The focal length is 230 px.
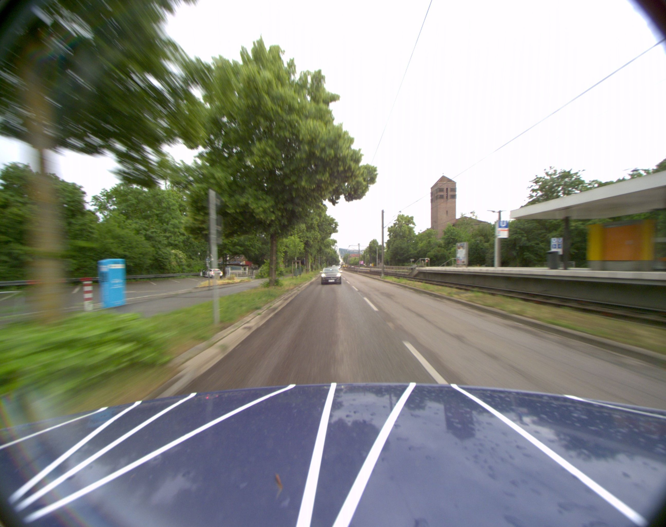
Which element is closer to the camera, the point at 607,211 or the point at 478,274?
the point at 607,211

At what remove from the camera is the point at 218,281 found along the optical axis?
22.5 m

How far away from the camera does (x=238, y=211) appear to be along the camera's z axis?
1201cm

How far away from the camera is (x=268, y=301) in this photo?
9405 mm

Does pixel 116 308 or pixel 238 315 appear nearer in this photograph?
pixel 238 315

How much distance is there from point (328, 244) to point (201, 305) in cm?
4483

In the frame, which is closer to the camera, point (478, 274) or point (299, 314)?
point (299, 314)

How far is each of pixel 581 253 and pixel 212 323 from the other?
43368mm

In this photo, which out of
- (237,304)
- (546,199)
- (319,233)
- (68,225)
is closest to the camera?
(237,304)

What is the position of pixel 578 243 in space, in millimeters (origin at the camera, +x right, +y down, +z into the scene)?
(31791, -2930, 30417)

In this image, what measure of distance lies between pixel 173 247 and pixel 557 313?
44.1m

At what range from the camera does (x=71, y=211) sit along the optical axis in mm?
19287

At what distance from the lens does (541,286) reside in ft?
36.0

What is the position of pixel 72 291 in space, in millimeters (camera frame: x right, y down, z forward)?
(-18883, 1854, 16853)

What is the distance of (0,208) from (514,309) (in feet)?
103

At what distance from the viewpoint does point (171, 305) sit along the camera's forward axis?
30.1ft

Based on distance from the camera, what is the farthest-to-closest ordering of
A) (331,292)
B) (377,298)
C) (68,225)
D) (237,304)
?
(68,225) > (331,292) > (377,298) > (237,304)

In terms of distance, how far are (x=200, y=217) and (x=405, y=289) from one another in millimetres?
11765

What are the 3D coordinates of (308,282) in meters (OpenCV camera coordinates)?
(-2.28, 1.45, 20.82)

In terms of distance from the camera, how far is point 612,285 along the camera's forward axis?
7.71 meters

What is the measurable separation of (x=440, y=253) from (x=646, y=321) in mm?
51974

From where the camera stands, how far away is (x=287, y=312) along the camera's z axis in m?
8.39

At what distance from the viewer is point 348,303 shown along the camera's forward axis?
33.1 ft
